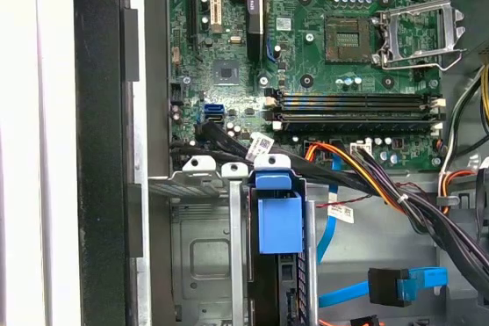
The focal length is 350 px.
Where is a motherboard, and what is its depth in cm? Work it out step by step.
Pixel: (285, 68)
Edges: (170, 84), (440, 84)
Span in the image = 440 - 170 = 270 px
Actual span ~ 24.5 cm
Distance = focal length * actual span / span in the image = 350 * 24.5 / 270 = 31.8 cm
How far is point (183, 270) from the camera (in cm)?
31.4
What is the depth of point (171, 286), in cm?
30.1
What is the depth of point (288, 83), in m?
0.311
